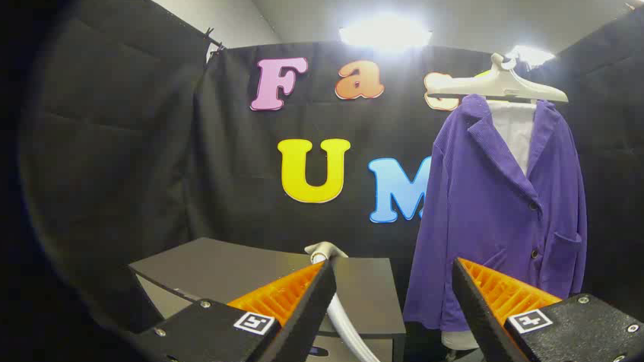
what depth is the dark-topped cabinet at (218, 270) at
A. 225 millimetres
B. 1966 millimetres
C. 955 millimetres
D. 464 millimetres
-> D. 464 millimetres
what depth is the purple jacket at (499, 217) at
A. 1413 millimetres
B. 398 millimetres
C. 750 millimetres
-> B. 398 millimetres
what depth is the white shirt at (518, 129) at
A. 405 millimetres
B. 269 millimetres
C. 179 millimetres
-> A. 405 millimetres
